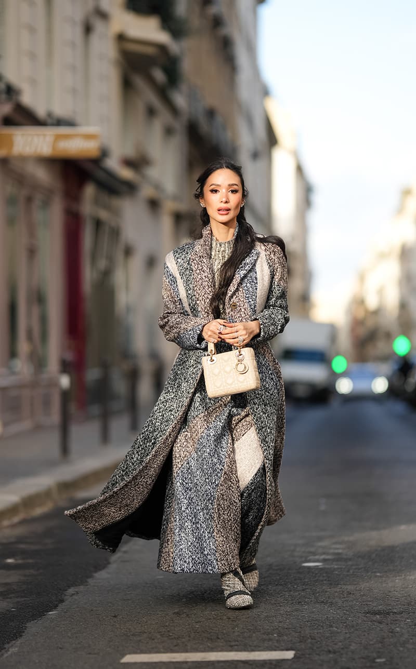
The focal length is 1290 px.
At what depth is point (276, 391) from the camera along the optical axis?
17.7 ft

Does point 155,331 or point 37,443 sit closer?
point 37,443

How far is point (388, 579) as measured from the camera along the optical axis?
6.04 metres

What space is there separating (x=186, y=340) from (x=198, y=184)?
33.6 inches

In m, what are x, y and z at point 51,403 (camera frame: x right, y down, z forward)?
(-2.23, 0.98, 18.41)

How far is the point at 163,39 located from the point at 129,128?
8.90 ft

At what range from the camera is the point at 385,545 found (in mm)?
7250

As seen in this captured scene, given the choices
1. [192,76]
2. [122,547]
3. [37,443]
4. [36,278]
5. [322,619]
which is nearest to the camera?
[322,619]

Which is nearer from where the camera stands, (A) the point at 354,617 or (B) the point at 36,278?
(A) the point at 354,617

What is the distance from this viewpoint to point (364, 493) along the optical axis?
10.5 metres

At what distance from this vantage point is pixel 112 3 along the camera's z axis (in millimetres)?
24891

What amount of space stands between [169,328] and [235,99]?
44.8 meters

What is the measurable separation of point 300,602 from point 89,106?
1854cm

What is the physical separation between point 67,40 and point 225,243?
16.1 m

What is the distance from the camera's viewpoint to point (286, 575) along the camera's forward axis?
6.24m

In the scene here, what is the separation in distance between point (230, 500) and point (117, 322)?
67.9ft

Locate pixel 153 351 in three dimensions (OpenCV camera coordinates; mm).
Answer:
(-1276, 409, 30344)

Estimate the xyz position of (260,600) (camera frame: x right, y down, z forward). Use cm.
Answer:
(22, 112, 545)

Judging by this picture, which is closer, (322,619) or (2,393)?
(322,619)

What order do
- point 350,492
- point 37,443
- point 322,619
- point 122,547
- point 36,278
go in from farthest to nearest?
point 36,278 → point 37,443 → point 350,492 → point 122,547 → point 322,619

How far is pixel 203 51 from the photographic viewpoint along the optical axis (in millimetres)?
38781

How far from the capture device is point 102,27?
24062mm

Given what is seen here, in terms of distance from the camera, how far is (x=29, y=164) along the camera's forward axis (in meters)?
18.2
